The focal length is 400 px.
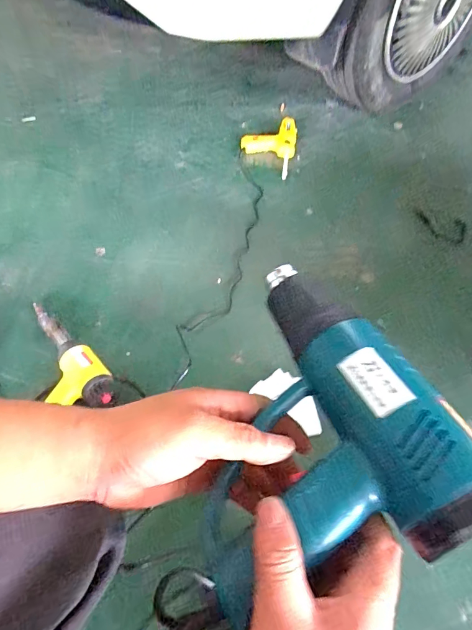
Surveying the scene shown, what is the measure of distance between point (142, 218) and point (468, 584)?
102.0 cm

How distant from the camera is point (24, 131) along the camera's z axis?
128.2 centimetres

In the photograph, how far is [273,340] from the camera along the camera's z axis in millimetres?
833

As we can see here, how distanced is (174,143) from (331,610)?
1.305m

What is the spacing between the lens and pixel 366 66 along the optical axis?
3.845ft

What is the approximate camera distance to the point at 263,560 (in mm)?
216

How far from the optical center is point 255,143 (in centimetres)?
125.7

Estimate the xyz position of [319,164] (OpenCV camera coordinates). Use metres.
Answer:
(0.259, -0.467, 1.226)

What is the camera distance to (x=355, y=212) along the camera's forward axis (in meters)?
1.084

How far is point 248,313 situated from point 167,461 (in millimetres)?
624

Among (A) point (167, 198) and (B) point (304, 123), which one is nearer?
(A) point (167, 198)

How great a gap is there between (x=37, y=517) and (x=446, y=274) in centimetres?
97.4

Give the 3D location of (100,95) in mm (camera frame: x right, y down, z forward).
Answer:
(-534, -863, 1554)

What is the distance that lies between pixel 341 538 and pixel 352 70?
4.309 feet

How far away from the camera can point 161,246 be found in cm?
100.9

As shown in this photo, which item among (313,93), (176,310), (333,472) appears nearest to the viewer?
(333,472)

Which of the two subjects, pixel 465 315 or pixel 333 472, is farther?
pixel 465 315

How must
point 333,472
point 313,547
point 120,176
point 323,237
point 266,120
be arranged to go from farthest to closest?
point 266,120 → point 120,176 → point 323,237 → point 333,472 → point 313,547

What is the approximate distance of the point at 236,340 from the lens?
84.0 cm

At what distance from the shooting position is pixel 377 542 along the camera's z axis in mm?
242

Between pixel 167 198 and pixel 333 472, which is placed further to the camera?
pixel 167 198

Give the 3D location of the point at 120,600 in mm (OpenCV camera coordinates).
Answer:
(-156, 383, 531)

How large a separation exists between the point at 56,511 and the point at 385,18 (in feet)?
4.540
